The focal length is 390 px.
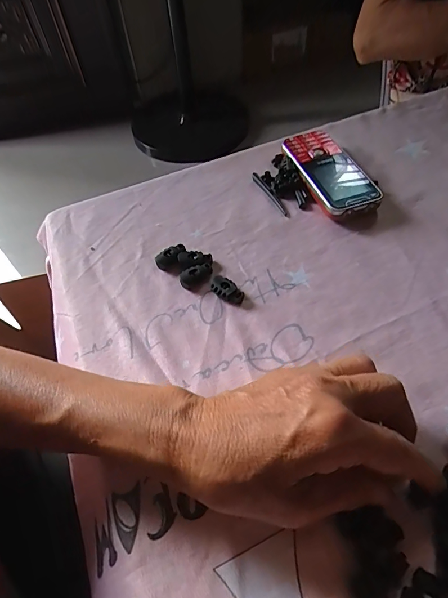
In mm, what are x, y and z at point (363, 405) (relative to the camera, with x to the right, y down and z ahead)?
(74, 56, 206)

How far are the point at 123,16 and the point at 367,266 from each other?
168.0 cm

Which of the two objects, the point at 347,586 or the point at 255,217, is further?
the point at 255,217

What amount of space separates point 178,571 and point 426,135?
18.18 inches

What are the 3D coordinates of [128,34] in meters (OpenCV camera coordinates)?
(-0.412, -1.137, 1.662)

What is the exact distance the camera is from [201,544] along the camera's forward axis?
0.22 m

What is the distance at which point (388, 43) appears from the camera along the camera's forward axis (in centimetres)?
58.8

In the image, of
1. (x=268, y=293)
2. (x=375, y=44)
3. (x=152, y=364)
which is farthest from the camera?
(x=375, y=44)

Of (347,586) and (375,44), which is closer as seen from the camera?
(347,586)

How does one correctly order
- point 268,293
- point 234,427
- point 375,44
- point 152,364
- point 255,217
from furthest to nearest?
point 375,44 > point 255,217 > point 268,293 > point 152,364 > point 234,427

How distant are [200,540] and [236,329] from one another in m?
0.14

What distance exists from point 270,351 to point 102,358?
0.12 m

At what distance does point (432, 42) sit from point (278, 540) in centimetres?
67.0

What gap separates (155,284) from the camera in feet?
1.07

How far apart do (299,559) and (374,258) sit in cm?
23.0

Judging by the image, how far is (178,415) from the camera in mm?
206

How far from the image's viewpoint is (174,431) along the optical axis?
0.651ft

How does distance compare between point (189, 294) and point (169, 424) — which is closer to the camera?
point (169, 424)

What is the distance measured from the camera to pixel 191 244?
1.136ft

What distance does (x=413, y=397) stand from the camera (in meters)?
0.26

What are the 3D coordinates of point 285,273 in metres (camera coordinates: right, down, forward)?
(0.052, -0.021, 0.324)

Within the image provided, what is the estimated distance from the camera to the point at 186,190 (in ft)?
1.28

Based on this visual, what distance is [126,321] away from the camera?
12.02 inches
